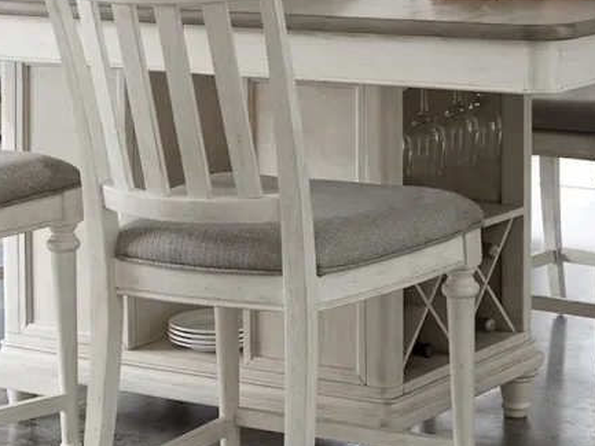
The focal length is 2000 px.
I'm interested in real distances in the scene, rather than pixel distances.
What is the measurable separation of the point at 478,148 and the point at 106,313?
1108 mm

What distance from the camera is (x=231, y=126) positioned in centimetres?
267

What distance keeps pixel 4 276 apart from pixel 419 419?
0.96 metres

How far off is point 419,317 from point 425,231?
26.0 inches

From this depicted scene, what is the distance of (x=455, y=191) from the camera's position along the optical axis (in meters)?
3.74

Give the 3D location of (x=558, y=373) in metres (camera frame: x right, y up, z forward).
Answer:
(0.53, -0.31, 4.07)

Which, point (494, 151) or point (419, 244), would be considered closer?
point (419, 244)

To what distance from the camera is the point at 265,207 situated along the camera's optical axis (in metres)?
2.71

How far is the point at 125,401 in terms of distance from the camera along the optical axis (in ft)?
12.8

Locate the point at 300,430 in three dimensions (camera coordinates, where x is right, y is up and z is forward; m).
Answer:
(0.00, -0.28, 2.72)

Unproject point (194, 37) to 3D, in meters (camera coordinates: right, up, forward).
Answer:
(-0.16, 0.29, 3.18)

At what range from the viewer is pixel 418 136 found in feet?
11.8

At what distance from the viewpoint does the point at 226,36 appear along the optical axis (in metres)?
2.61

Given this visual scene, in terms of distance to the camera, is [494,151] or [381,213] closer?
[381,213]

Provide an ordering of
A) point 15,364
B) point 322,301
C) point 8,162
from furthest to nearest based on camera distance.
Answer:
1. point 15,364
2. point 8,162
3. point 322,301

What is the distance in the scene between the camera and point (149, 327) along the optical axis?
12.0ft

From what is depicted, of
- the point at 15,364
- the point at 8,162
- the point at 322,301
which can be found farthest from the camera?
the point at 15,364

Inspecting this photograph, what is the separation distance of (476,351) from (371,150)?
0.50 metres

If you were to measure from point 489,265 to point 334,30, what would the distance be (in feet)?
2.59

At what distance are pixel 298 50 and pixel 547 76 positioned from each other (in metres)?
0.42

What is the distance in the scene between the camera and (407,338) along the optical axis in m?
3.55

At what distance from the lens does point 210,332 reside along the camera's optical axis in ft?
11.8
